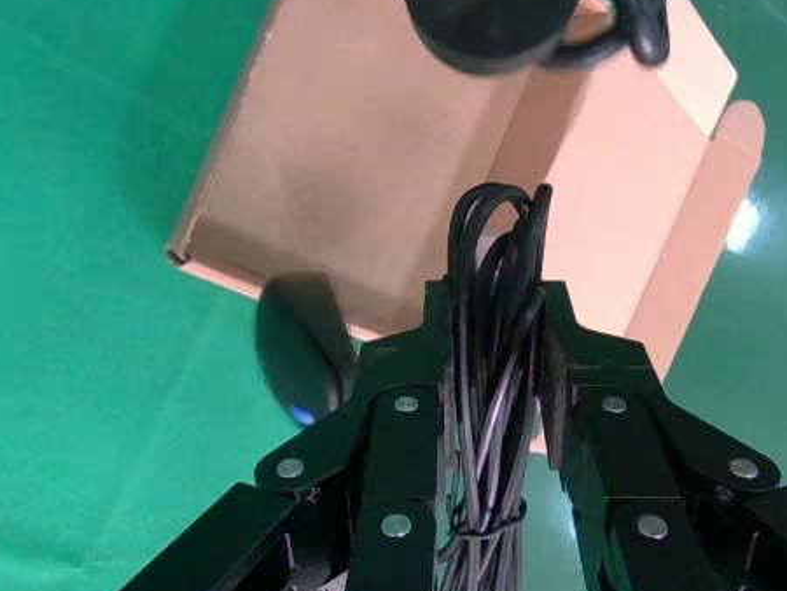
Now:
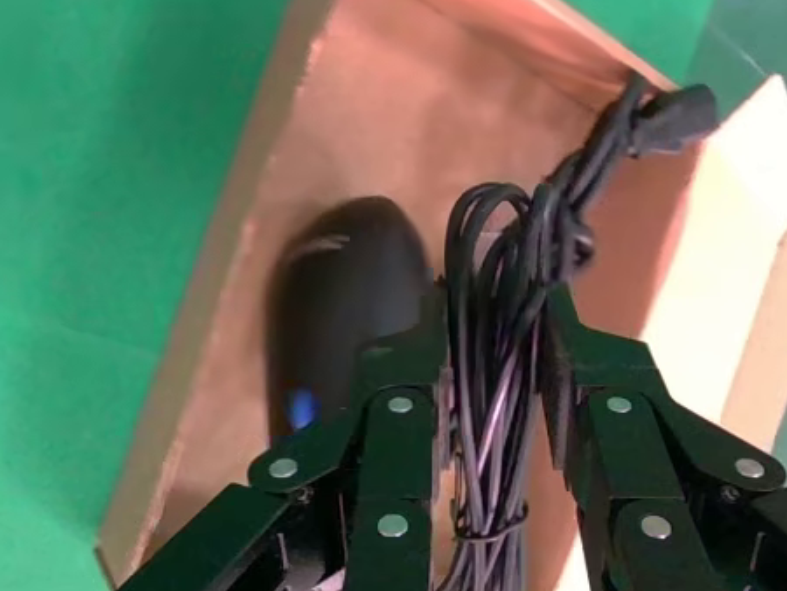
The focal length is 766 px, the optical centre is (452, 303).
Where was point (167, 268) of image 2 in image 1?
[223, 81]
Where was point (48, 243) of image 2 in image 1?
[152, 54]
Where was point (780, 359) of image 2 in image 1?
[713, 235]
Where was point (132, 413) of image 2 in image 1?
[196, 173]
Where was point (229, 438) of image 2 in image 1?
[257, 200]
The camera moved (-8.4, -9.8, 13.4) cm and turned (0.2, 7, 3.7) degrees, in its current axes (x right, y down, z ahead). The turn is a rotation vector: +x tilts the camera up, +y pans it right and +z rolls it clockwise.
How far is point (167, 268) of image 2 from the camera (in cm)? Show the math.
In image 1: (223, 81)
Lens distortion: small
Corrected for the turn = (223, 81) rotated by (-0.2, -7, -3.7) degrees = (102, 93)
Shift in y = 93 - 268 = -175 px
Pixels from centre = 93 - 303 = -210 px
Depth = (focal length * move down - pixels from centre * move ahead) / shift = (766 * (-9.8) - (-210) * 13.4) / (-175) = (-7506.8 - (-2814)) / (-175) = -4692.8 / (-175) = 26.8 cm
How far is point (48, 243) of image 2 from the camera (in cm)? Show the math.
In image 1: (152, 54)
Lens distortion: small
Corrected for the turn = (152, 54) rotated by (-0.2, -7, -3.7) degrees = (22, 66)
Shift in y = 66 - 243 = -177 px
Pixels from centre = 66 - 303 = -237 px
Depth = (focal length * move down - pixels from centre * move ahead) / shift = (766 * (-9.8) - (-237) * 13.4) / (-177) = (-7506.8 - (-3175.8)) / (-177) = -4331 / (-177) = 24.5 cm
